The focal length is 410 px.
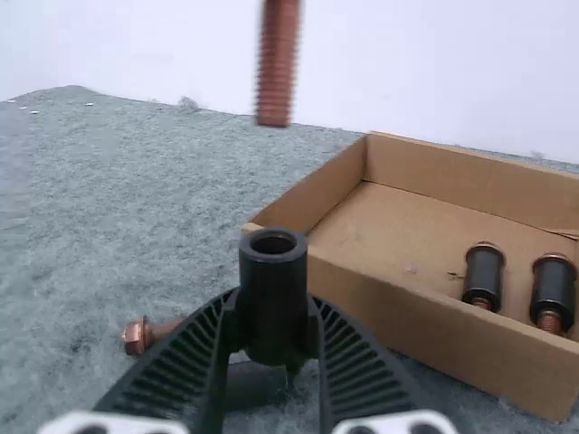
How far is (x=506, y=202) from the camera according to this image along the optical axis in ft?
0.882

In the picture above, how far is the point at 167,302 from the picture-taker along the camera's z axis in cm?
21.3

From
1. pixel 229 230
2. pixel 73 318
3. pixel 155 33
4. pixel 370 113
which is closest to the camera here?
pixel 73 318

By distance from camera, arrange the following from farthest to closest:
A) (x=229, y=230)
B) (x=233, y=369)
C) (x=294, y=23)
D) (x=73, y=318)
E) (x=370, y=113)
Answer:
(x=370, y=113), (x=229, y=230), (x=73, y=318), (x=233, y=369), (x=294, y=23)

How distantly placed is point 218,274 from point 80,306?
72mm

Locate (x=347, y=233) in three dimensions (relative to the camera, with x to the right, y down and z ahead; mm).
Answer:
(31, 10, 260)

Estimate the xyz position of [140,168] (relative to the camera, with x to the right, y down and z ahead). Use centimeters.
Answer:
(-14.0, -4.4, 36.3)

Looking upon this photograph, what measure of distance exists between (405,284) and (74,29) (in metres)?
0.594

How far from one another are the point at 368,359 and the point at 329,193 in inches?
7.44

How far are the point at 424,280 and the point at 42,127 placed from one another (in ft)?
1.503

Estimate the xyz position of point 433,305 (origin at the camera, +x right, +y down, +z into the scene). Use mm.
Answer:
(52, 34, 158)

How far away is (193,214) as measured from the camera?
0.958 ft

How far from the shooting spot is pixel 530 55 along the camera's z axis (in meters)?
0.339

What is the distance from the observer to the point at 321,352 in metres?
0.094

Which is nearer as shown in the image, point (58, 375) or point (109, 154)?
point (58, 375)

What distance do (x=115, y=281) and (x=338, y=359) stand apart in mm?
177

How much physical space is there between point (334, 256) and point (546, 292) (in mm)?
103

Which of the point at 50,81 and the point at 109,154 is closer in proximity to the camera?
the point at 109,154

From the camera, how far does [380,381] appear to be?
0.084 m

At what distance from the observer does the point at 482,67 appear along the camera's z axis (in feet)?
1.177

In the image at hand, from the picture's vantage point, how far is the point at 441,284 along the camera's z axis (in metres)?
0.220

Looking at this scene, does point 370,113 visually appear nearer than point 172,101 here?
Yes

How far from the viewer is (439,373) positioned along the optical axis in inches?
6.84
